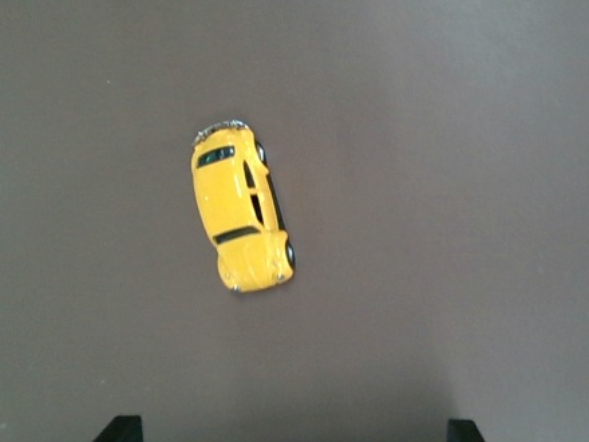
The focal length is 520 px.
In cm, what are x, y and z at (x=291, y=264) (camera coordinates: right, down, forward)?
(-0.2, 2.8, 33.3)

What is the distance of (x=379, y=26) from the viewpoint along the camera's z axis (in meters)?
0.326

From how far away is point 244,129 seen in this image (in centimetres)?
33.8

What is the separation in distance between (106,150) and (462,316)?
26.8 cm

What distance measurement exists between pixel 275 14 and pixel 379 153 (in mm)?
114

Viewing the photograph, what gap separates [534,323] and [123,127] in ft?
0.992

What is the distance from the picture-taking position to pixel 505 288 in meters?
0.310

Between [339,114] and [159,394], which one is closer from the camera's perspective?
[339,114]

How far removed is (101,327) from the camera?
1.254 feet

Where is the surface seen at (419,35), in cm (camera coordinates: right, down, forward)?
(7.8, -11.5, 31.9)

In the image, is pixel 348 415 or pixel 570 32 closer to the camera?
pixel 570 32

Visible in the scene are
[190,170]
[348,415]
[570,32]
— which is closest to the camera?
[570,32]

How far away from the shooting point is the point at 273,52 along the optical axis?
1.127ft

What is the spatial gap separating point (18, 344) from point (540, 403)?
373 mm

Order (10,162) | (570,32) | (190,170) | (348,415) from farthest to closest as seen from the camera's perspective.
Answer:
(10,162) > (190,170) > (348,415) > (570,32)

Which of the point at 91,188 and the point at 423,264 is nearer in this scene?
the point at 423,264

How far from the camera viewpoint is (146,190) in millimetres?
370

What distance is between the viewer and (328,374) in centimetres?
34.0

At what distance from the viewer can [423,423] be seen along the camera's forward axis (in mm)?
325

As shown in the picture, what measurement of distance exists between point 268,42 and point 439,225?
6.40 inches

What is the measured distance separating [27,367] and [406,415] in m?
0.283

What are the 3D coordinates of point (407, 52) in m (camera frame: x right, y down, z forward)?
(0.071, -0.104, 0.322)

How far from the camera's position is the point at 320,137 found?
1.108ft
